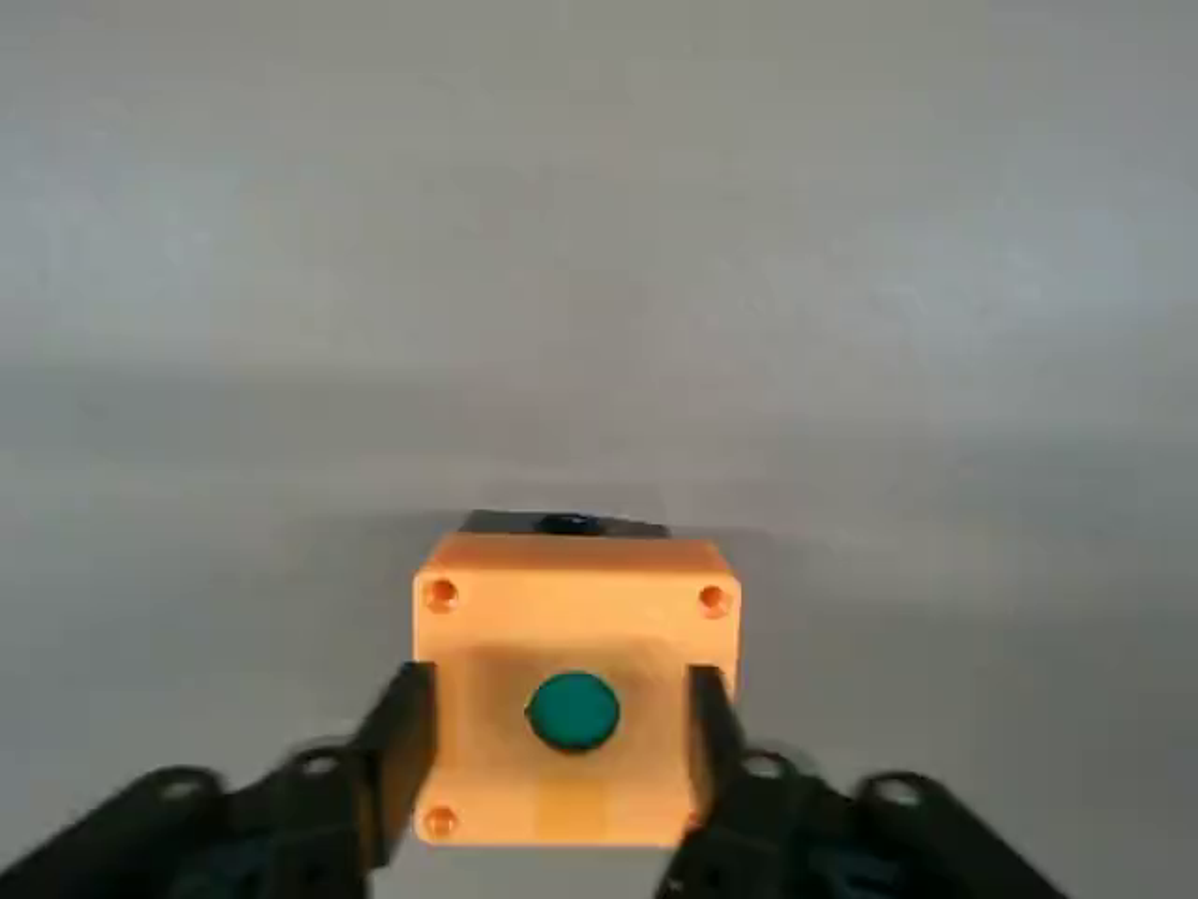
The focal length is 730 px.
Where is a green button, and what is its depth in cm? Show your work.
Location: (573, 712)
Edge pixels: (545, 682), (605, 743)
Span in the image = √((605 − 545)² + (743 − 682)²) = 86 px
Physical span ≈ 2.1 cm
Depth = focal length × physical span ÷ span in the image = 730 × 2.1 ÷ 86 = 17.8 cm
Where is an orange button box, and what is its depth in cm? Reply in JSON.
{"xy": [573, 645], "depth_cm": 17.0}
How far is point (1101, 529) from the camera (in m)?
0.257
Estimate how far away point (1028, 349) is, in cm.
24.7
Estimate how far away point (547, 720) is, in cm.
17.2
